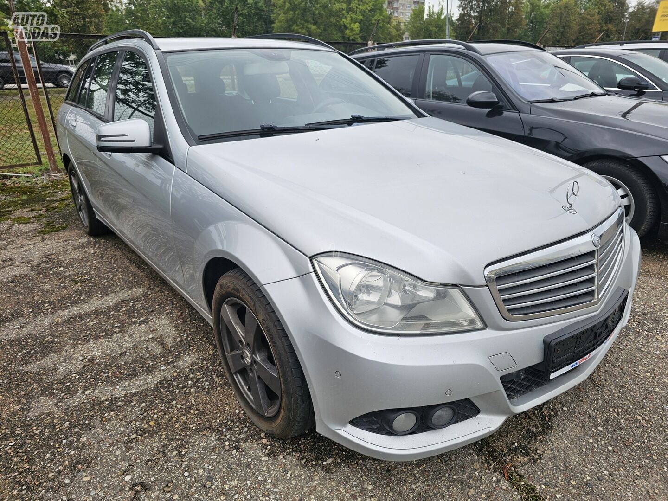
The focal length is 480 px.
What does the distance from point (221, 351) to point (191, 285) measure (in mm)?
386

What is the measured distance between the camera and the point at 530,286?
1676 millimetres

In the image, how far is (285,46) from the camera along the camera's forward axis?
334cm

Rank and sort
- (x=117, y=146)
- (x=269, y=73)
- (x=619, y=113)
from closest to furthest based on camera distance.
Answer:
(x=117, y=146), (x=269, y=73), (x=619, y=113)

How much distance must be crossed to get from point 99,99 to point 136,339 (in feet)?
6.23

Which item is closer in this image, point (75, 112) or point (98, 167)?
point (98, 167)

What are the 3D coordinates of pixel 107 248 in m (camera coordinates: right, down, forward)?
(-2.01, -0.01, 4.29)

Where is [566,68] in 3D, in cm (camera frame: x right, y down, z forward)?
(244, -191, 507)

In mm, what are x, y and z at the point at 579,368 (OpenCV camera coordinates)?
(981, 472, 1933)

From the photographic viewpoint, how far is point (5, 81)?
832 centimetres

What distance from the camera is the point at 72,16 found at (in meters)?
41.5

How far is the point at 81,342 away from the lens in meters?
2.91

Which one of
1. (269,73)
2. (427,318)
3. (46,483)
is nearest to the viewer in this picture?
(427,318)

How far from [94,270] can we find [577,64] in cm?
692

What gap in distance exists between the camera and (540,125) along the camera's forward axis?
4180 millimetres

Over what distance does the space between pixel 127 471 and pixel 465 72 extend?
4479 millimetres

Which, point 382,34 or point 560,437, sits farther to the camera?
point 382,34

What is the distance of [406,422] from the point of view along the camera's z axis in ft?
5.37

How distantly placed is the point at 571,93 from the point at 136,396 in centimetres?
451

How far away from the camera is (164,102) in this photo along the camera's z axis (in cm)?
254

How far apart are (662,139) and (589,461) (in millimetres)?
2759

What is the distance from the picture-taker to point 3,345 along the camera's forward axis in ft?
9.59
